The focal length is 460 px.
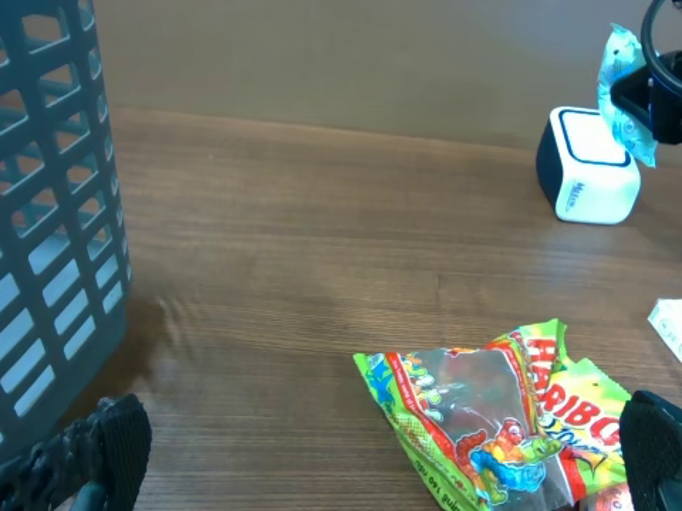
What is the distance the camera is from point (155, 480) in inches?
10.62

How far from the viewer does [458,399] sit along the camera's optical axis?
0.268 meters

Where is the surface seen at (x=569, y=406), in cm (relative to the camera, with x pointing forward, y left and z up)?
(28.3, -14.7, -9.8)

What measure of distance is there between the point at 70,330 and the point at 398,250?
268mm

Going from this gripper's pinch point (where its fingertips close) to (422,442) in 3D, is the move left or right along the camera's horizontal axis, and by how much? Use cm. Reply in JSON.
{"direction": "right", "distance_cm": 3.8}

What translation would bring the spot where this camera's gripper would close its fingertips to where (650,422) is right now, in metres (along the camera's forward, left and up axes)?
(-0.017, -0.047, 0.004)

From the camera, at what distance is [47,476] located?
2.85 inches

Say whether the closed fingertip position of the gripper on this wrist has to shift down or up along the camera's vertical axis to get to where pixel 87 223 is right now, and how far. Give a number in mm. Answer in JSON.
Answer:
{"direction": "up", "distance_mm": 51}

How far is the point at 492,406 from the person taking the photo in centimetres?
26.3

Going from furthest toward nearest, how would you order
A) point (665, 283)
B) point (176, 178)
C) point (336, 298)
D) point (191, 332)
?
point (176, 178)
point (665, 283)
point (336, 298)
point (191, 332)

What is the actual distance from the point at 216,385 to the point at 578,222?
407 mm

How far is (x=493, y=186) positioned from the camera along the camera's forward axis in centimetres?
53.7

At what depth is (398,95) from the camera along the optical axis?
59.5cm

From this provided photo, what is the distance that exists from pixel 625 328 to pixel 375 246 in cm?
23.3

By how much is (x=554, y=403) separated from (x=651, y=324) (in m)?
0.162

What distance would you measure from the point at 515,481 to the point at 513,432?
26 mm

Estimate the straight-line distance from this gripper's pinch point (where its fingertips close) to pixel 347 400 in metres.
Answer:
0.227

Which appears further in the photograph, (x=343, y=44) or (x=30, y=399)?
(x=343, y=44)

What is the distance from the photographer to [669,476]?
0.234 ft

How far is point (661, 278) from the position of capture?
1.386 feet

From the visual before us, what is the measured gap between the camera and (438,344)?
35.3 cm

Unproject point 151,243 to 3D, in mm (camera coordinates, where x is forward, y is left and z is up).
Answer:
(429, 167, 11)

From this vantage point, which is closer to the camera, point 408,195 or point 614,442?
point 614,442

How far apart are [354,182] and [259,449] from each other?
32.2cm

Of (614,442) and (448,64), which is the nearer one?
(614,442)

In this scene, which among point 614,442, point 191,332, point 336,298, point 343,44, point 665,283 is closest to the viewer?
point 614,442

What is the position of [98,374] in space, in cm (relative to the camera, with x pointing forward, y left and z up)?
(32.3, 16.0, -7.9)
